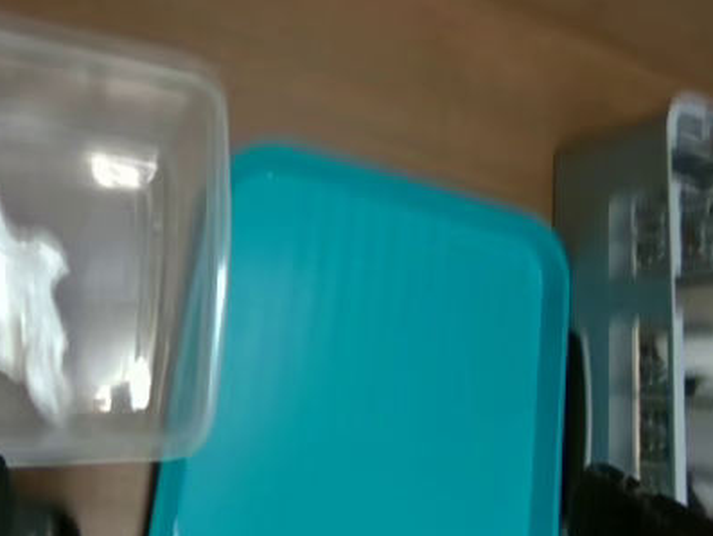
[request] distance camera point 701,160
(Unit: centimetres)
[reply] The z-distance from the camera to point 701,160 is 51.3 centimetres.
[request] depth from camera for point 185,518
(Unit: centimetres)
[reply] Point 185,518 sits 34.3 centimetres from the camera.
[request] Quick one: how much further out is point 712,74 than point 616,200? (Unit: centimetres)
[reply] The additional distance from the camera to point 712,74, beyond point 616,200, is 15.7 centimetres.
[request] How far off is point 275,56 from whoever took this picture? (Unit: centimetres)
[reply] From the viewpoint of this photo, point 275,56 is 42.2 centimetres away.
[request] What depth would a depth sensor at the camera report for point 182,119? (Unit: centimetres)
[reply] The depth of point 182,119 is 31.5 centimetres.
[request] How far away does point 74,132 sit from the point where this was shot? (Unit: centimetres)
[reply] The depth of point 74,132 is 34.0 centimetres.
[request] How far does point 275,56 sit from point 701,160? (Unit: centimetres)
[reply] The distance separating point 701,160 and point 275,56 is roughly 36.0 centimetres.
